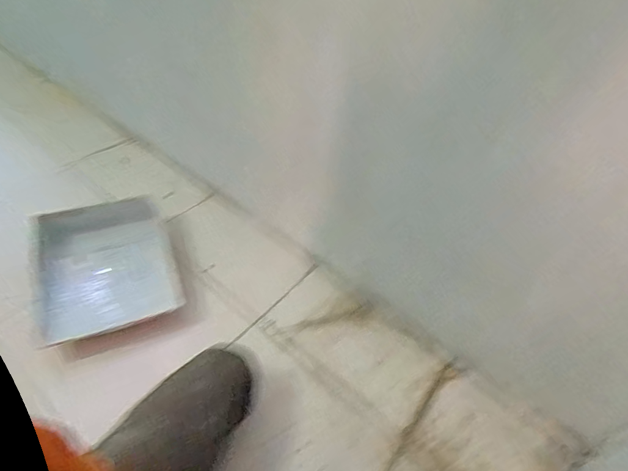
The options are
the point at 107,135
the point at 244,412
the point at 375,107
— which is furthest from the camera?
the point at 107,135

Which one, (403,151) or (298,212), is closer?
(403,151)

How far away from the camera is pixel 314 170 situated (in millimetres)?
928

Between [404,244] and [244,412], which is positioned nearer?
[244,412]

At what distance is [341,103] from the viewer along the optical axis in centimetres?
78.0

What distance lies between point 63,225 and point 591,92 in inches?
44.71

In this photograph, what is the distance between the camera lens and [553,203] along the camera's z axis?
2.177 ft

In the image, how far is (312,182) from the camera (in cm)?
94.8

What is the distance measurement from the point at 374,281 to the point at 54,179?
0.958 meters

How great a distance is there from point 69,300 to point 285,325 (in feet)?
1.649

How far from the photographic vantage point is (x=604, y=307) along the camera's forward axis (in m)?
0.644

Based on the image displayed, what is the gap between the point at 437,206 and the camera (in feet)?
2.749

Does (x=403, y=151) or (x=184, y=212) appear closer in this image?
(x=403, y=151)

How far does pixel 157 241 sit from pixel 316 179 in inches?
18.36

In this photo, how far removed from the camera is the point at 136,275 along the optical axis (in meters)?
0.983

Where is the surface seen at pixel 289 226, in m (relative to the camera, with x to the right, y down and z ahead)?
(-0.062, -0.022, 1.005)

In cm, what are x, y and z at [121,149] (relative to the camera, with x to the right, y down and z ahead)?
(-65.1, -29.1, 131.9)

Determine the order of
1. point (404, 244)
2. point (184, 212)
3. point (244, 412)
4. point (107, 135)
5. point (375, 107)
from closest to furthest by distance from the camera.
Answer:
point (244, 412) < point (375, 107) < point (404, 244) < point (184, 212) < point (107, 135)

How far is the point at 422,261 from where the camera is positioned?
2.902ft

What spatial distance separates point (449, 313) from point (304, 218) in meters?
0.410

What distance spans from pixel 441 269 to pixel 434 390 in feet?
0.868

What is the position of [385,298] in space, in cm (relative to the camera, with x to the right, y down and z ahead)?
(17.0, 15.0, 93.2)

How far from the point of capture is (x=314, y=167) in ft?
3.018
